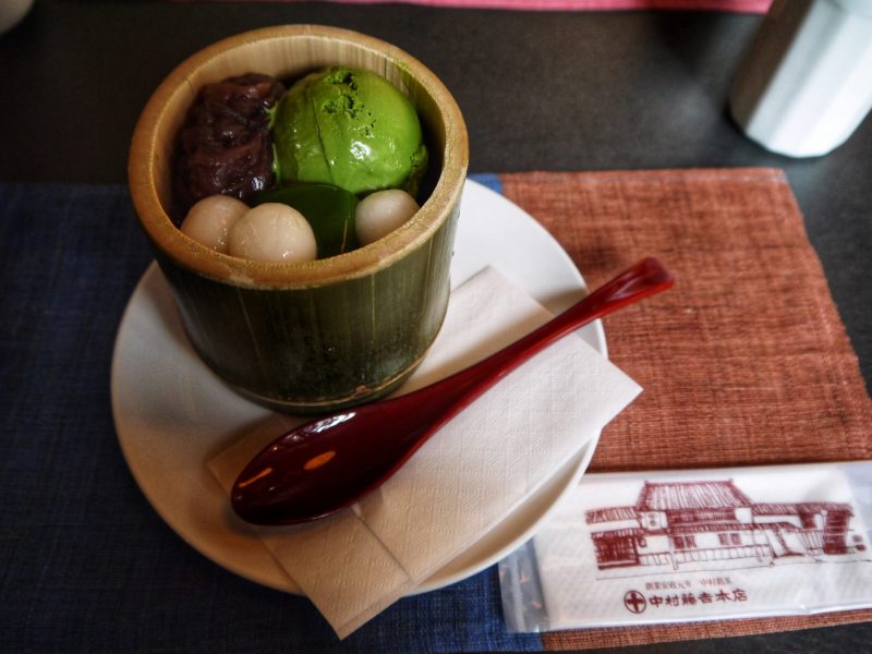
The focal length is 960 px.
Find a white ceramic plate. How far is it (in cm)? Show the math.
Pixel: (216, 416)
Opposite edges: (124, 456), (600, 325)
Size in the image = √((600 - 124)² + (456 - 325)²) = 494 px
Real size ≈ 16.0 cm
Depth = focal length · real size / size in the image = 960 · 16.0 / 494 = 31.1 cm
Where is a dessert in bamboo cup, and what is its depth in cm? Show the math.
Pixel: (322, 297)
Opposite edges: (269, 28), (335, 408)
Size in the image = √((335 - 269)² + (408 - 28)²) = 386 px
Real size ≈ 11.3 cm
Depth = focal length · real size / size in the image = 960 · 11.3 / 386 = 28.1 cm
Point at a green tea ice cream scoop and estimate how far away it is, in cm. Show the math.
Pixel: (349, 133)
Opposite edges: (274, 116), (426, 152)
Size in the image = √((426 - 274)² + (152 - 116)²) = 156 px
Real size ≈ 4.9 cm
Depth = focal length · real size / size in the image = 960 · 4.9 / 156 = 30.2 cm
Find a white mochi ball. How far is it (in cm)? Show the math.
Pixel: (273, 235)
Opposite edges: (230, 232), (314, 239)
Size in the image = √((314 - 230)² + (239 - 232)²) = 84 px
Real size ≈ 2.4 cm
Depth = focal length · real size / size in the image = 960 · 2.4 / 84 = 27.4 cm
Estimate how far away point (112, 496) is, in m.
0.318
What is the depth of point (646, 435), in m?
0.337
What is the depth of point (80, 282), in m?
0.370
